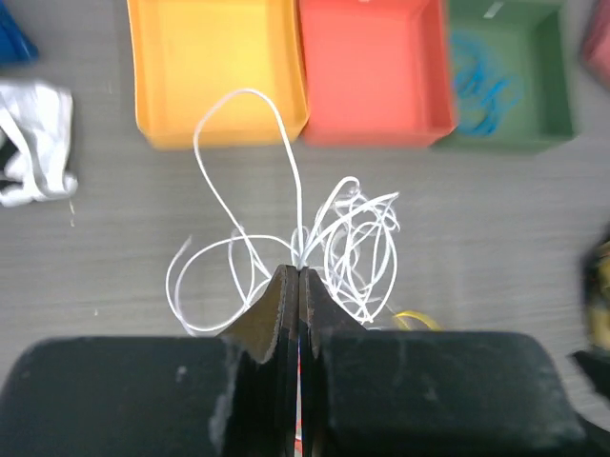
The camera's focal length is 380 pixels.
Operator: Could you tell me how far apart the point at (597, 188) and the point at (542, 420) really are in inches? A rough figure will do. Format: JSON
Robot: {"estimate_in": 27}
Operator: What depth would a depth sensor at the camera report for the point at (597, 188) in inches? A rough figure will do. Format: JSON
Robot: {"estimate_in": 22}
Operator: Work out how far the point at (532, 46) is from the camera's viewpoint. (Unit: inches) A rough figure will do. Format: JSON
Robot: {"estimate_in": 22}
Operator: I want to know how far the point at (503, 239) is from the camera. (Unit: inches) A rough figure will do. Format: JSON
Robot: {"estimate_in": 20}
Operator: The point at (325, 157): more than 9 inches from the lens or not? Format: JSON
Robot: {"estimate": true}
